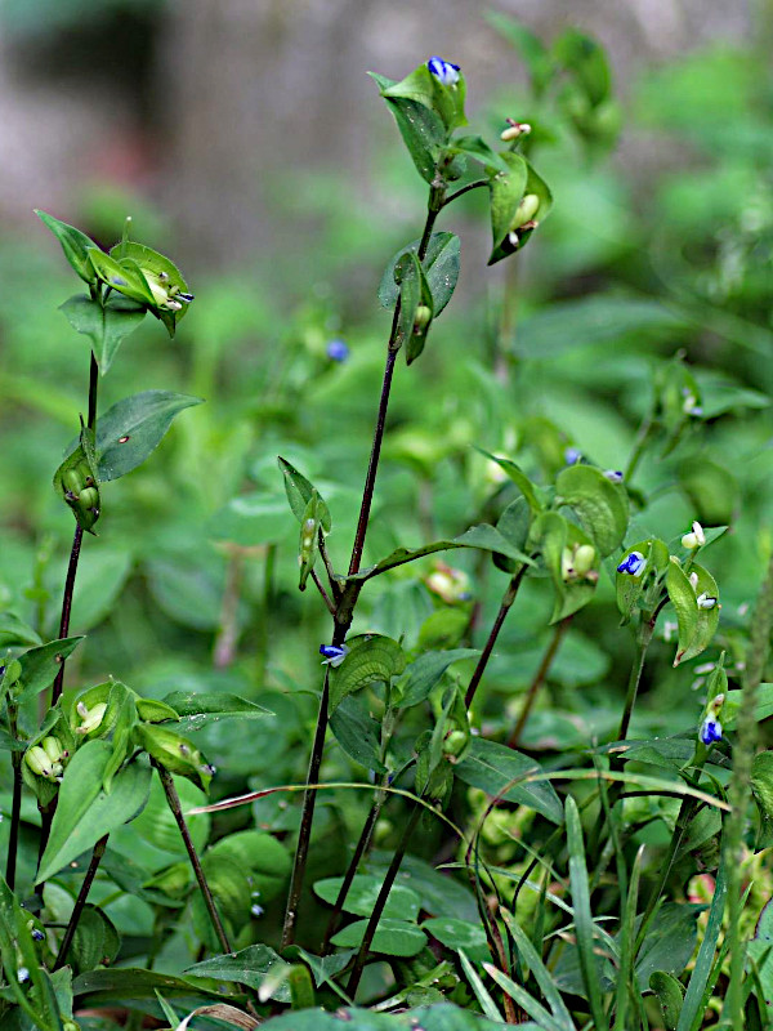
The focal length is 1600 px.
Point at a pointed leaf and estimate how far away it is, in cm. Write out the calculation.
Pixel: (135, 429)
Edges: (98, 465), (174, 393)
Span in the image = √((174 - 98)² + (465 - 393)²) = 105 px
Physical span ≈ 2.3 cm
Depth = focal length × physical span / span in the image = 1600 × 2.3 / 105 = 35.0 cm
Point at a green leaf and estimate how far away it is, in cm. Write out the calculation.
Pixel: (92, 804)
Edges: (36, 883), (134, 762)
Span in the image = √((134 - 36)² + (883 - 762)²) = 156 px
Physical span ≈ 3.1 cm
Depth = focal length × physical span / span in the image = 1600 × 3.1 / 156 = 31.8 cm
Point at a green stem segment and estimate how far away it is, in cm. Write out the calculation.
Pixel: (349, 599)
Edges: (282, 945), (432, 187)
Span in the image = √((432 - 282)² + (945 - 187)²) = 773 px
Physical span ≈ 17.1 cm
Depth = focal length × physical span / span in the image = 1600 × 17.1 / 773 = 35.4 cm
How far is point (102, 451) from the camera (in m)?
0.357
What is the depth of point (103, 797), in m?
0.323
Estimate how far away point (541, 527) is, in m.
0.336
